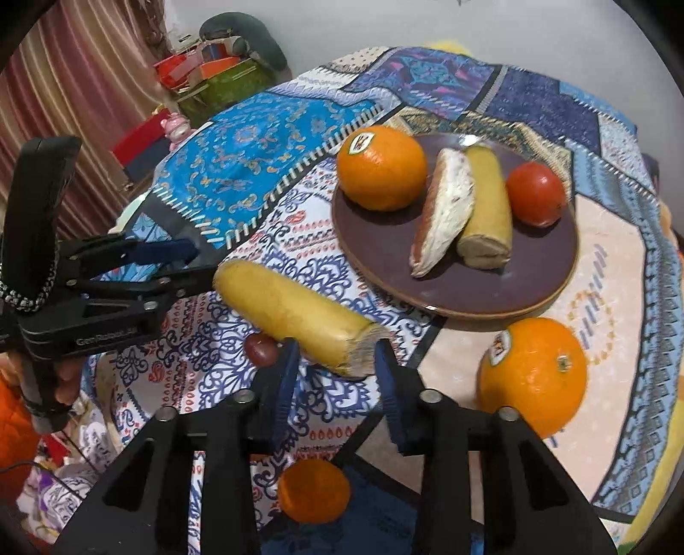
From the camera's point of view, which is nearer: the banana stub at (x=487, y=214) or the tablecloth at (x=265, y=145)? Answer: It looks like the banana stub is nearer.
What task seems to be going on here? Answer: Grippers appear to be picking up food items and arranging them on or around a plate.
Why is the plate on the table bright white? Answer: It isn't; the plate is dark brown.
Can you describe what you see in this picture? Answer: A table covered with a patterned patchwork cloth holds a dark plate of food, with oranges and other produce around it, while a black gripper reaches in from the left and gripper jaws show at the bottom.
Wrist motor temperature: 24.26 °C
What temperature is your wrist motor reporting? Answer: My wrist motor is reporting 24.26 °C.
